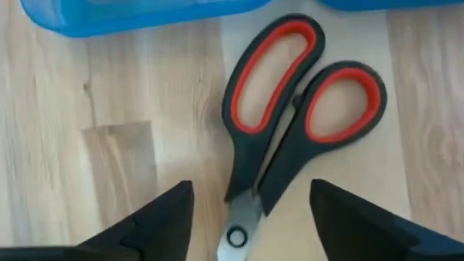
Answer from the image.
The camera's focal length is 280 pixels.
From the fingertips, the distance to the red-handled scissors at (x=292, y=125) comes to 5 cm.
